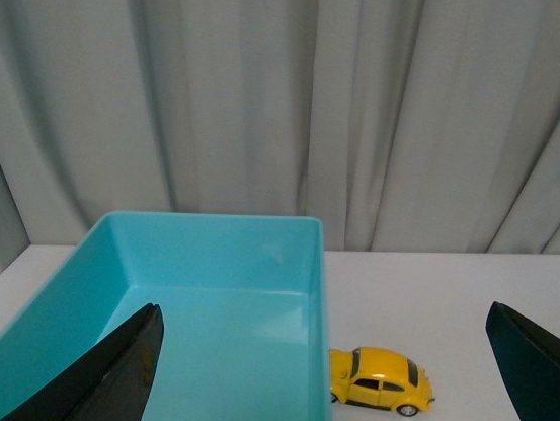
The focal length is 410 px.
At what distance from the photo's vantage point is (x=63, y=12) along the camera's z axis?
0.410 meters

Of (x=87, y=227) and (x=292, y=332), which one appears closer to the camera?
(x=292, y=332)

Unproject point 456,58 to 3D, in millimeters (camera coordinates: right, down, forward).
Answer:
(177, -153, 408)

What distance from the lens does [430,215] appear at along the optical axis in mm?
517

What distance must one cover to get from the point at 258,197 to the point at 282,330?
0.171 m

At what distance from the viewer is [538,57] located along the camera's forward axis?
1.389 feet

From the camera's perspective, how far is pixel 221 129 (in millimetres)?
458

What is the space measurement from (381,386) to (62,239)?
45.7 centimetres

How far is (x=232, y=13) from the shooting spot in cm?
39.5

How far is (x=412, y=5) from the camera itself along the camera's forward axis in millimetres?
407

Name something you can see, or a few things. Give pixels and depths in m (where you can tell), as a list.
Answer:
- turquoise bin (315, 278)
- yellow beetle toy (379, 379): 0.334 m

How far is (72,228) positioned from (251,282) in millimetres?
263

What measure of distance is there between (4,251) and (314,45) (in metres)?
0.458

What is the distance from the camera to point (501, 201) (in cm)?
51.4

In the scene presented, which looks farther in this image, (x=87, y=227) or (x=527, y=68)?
(x=87, y=227)

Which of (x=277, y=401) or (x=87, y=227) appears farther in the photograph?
(x=87, y=227)

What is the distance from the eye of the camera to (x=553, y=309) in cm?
46.1

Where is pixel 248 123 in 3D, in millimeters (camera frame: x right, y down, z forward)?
(-35, -97, 456)
